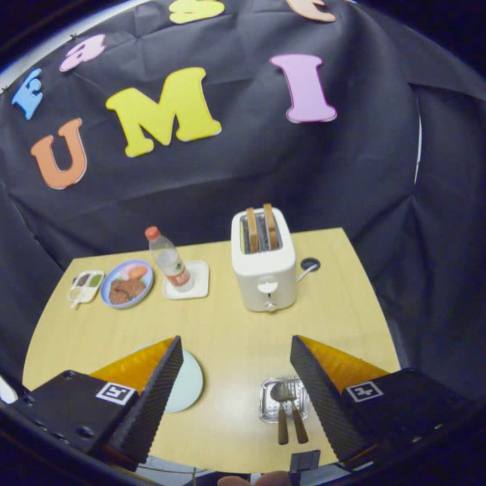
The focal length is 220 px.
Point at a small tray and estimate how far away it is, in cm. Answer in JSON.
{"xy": [86, 285], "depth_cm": 62.7}
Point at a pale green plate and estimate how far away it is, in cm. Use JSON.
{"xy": [187, 386], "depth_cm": 35.3}
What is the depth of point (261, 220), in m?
0.479
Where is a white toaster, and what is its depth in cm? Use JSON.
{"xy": [264, 269], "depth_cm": 39.0}
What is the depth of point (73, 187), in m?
0.660
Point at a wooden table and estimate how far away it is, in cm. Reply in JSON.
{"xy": [232, 331], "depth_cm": 46.6}
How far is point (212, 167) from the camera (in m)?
0.663
